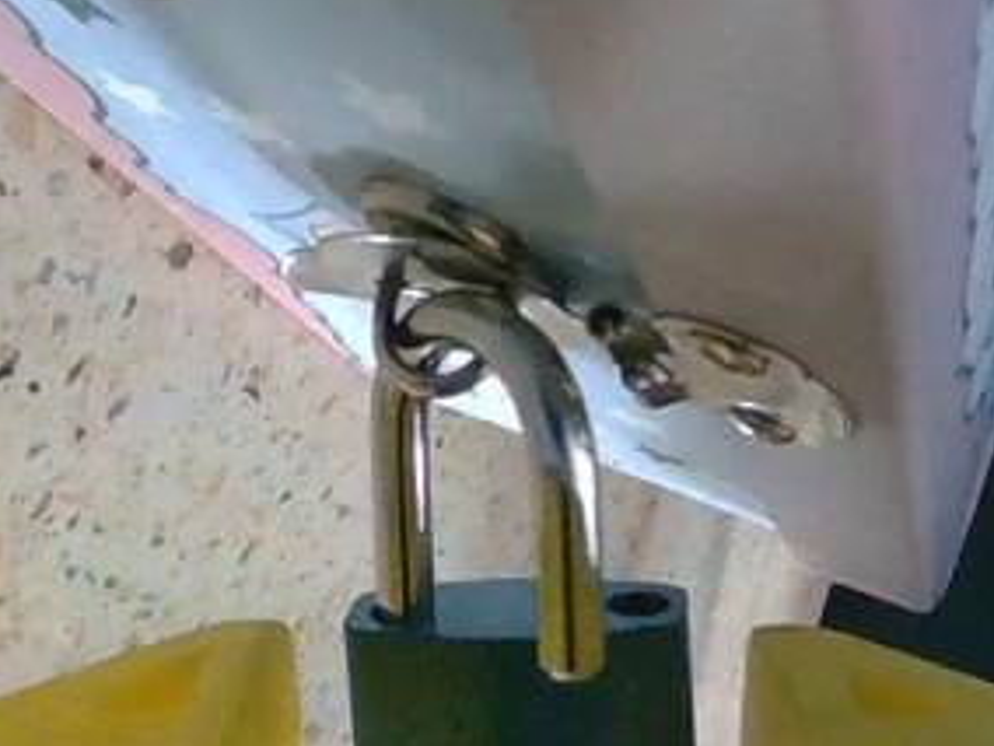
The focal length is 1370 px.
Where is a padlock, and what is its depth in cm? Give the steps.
Pixel: (519, 705)
Opposite edges: (346, 636), (685, 619)
Size in the image = √((685 − 346)² + (636 − 619)²) = 339 px
Actual size ≈ 2.4 cm
Distance = focal length × actual size ÷ size in the image = 1370 × 2.4 ÷ 339 = 9.7 cm
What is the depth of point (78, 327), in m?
0.126
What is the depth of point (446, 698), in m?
0.093
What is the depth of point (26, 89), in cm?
11.0
